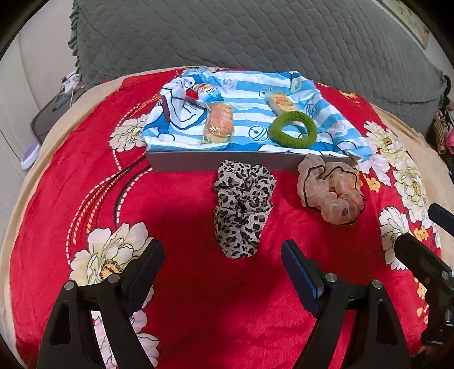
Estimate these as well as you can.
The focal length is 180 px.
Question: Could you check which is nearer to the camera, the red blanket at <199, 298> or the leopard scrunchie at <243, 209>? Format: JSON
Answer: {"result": "red blanket"}

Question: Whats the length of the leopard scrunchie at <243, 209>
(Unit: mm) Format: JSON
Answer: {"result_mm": 106}

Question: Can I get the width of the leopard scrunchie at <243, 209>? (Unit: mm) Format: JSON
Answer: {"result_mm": 56}

